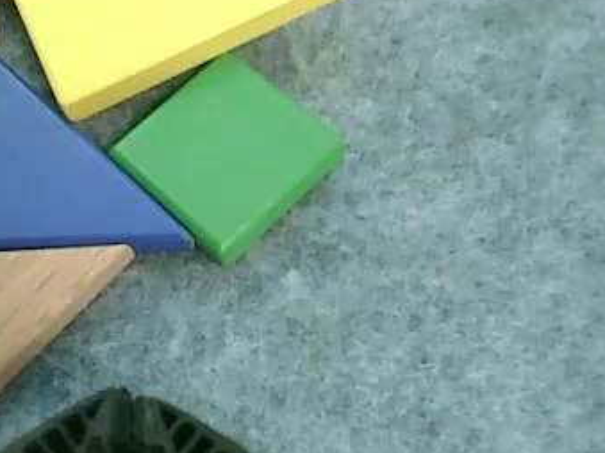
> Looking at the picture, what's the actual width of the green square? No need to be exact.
34 mm
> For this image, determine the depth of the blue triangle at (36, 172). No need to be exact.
168 mm
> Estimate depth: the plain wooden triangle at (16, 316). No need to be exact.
158 mm
